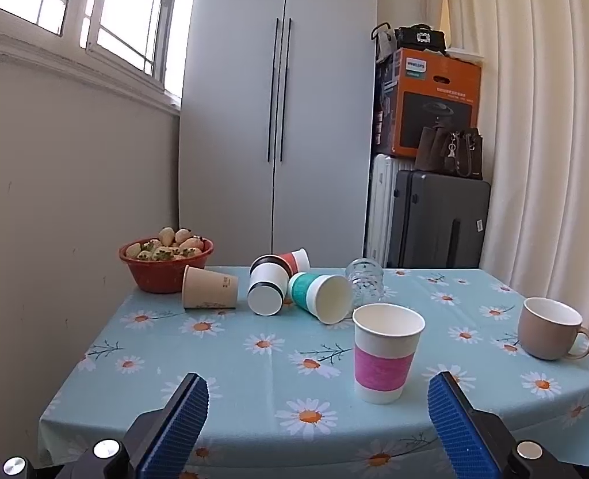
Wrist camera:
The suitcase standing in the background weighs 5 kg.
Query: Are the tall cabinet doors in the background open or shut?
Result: Shut
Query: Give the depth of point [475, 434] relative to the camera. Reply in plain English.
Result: 73mm.
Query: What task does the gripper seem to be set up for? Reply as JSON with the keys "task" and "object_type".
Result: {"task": "picking up or arranging", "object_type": "cups"}
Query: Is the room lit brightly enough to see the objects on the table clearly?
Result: Yes, bright and clear
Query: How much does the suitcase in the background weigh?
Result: The suitcase weighs 5 kg.
